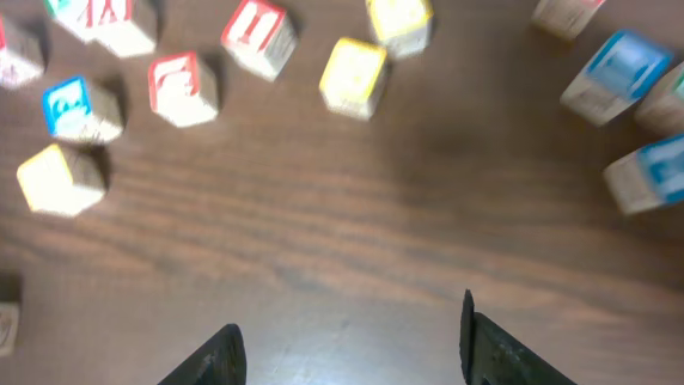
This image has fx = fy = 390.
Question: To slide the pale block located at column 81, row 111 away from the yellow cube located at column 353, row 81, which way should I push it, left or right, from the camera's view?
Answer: left

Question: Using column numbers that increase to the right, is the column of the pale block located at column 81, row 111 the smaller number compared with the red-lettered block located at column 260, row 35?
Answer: yes

